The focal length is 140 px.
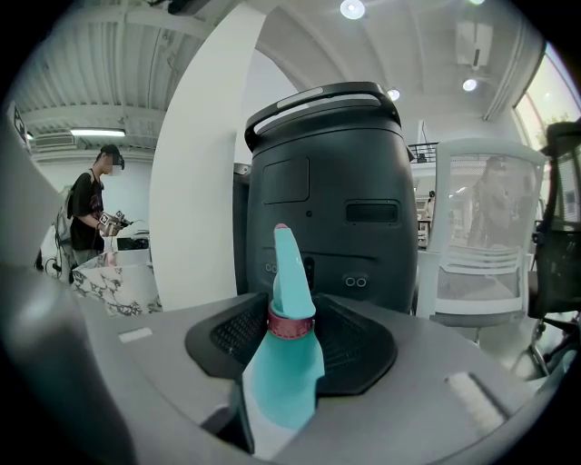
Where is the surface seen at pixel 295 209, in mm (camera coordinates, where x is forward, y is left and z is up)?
(351, -10, 50)

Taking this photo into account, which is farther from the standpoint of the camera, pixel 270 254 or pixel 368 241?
pixel 270 254

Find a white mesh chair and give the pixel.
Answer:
[486, 237]

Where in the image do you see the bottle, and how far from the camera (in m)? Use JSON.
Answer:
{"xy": [289, 355], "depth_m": 0.081}

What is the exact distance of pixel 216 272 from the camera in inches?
14.96

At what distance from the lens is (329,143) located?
308mm

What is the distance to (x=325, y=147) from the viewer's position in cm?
31.3

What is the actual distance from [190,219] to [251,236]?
0.638 feet

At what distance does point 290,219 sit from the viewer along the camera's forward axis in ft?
1.177

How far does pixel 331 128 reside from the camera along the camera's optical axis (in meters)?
0.303

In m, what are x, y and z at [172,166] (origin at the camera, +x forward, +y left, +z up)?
(0.271, 0.311, 0.161)

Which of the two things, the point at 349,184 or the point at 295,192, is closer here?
the point at 349,184

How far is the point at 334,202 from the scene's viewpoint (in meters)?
0.307

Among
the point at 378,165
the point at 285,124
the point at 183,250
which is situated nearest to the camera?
the point at 378,165

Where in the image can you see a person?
(92, 213)

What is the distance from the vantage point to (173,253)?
0.944ft

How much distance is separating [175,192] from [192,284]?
0.845 feet

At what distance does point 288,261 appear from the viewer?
3.74 inches

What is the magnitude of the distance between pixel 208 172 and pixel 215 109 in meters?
0.227

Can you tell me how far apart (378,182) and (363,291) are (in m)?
0.255
